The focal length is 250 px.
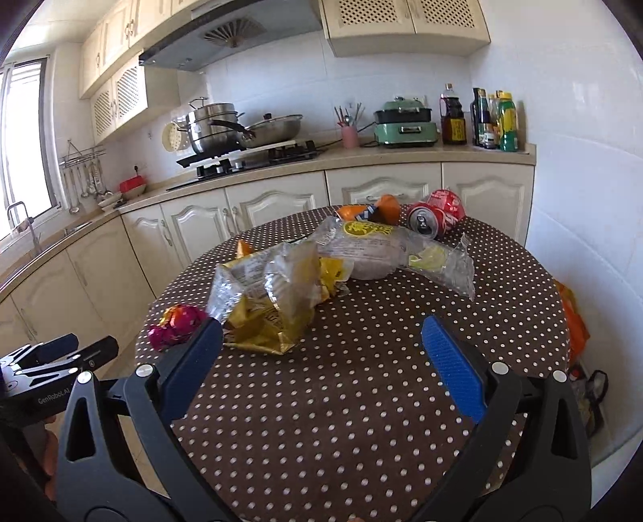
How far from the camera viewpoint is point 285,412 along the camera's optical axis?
0.489ft

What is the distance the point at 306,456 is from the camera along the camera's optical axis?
0.117 m

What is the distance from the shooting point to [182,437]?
4.91 inches

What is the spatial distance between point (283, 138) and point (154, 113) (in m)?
1.059

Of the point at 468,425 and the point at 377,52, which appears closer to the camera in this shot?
the point at 468,425

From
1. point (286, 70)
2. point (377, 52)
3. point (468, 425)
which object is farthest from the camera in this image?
point (286, 70)

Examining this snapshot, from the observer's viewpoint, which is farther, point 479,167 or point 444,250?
point 479,167

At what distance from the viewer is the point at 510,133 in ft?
2.116

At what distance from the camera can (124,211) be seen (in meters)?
1.052

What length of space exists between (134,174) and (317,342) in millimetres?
2192

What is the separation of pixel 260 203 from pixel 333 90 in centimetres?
76.8

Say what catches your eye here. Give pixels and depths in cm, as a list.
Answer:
- table (362, 402): 15.1 cm
- crushed red can (436, 213): 32.5 cm
- yellow label (367, 228): 27.9 cm
- green cooker (404, 125): 79.4 cm

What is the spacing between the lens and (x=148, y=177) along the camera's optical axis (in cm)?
155.9

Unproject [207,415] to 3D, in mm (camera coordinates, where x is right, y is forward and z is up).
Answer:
(-91, 146, -132)

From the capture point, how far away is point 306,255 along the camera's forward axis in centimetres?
23.7

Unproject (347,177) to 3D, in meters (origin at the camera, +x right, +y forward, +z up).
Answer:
(0.081, 0.811, 0.236)

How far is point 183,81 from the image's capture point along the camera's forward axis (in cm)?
119.5

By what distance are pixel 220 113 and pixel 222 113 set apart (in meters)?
0.011
